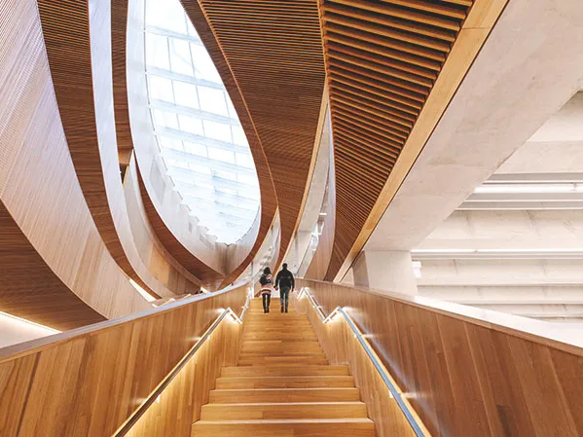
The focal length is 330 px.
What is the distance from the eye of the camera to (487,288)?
31.4 feet

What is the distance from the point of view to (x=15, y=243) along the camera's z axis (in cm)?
314

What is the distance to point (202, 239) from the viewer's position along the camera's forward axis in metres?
16.2

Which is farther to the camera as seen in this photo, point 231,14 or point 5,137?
point 231,14

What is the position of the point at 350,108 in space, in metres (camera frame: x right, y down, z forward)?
(0.47, -0.87, 2.65)

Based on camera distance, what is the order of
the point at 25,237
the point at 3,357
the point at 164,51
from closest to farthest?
the point at 3,357, the point at 25,237, the point at 164,51

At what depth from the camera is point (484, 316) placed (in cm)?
135

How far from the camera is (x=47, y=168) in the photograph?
3.39 metres

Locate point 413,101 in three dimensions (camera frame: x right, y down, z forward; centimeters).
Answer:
(81, -78, 223)

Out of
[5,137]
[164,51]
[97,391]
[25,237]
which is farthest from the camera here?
[164,51]

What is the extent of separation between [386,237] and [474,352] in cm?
361

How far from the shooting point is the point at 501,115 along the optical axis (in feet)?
7.40

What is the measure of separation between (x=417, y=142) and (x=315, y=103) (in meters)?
2.36

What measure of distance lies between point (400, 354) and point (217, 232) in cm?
2101

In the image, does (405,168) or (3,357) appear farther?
(405,168)

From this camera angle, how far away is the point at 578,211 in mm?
5772

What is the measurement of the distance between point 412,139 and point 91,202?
5.89 meters

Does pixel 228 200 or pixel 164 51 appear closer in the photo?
pixel 164 51

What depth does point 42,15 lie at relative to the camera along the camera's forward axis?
12.4ft

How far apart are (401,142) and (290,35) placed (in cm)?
168

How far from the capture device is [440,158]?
2.79m

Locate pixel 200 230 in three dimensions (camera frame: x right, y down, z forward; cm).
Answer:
(-452, 59, 1648)

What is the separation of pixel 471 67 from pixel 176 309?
2.44 meters
